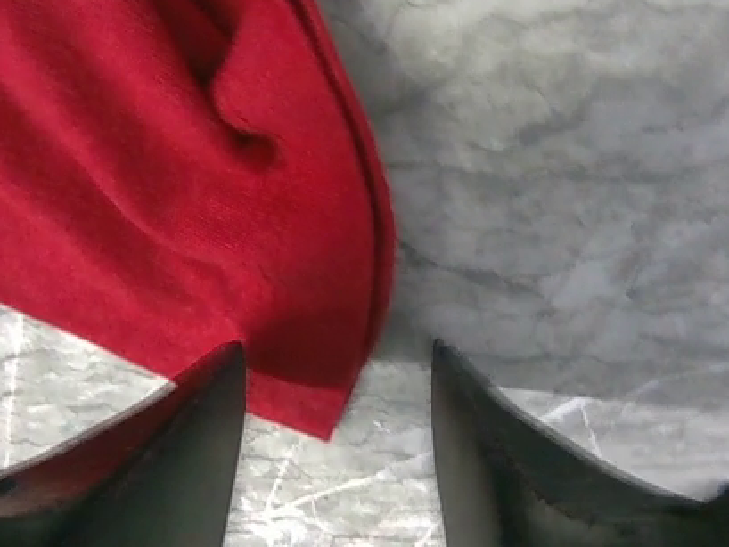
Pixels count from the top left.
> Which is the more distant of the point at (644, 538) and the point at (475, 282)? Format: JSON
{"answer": "point at (475, 282)"}
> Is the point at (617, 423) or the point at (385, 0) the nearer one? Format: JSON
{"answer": "point at (385, 0)"}
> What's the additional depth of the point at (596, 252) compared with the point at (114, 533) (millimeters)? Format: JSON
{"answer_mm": 57}
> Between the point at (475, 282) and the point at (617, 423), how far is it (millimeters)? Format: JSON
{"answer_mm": 46}
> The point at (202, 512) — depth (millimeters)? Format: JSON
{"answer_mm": 111}
